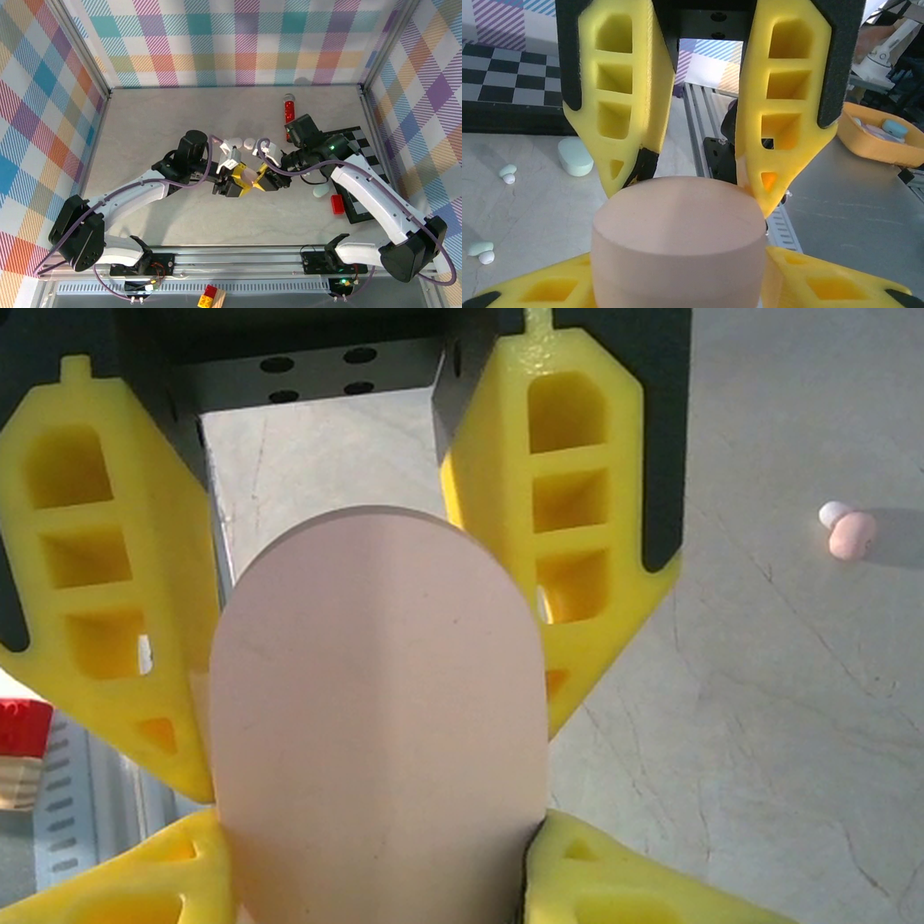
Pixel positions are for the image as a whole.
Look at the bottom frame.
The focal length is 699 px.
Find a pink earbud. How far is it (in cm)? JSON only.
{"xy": [849, 530], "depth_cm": 29.5}
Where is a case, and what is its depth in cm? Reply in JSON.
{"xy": [376, 757], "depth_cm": 8.1}
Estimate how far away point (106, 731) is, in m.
0.098
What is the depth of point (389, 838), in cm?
8.2
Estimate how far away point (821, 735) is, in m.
0.285
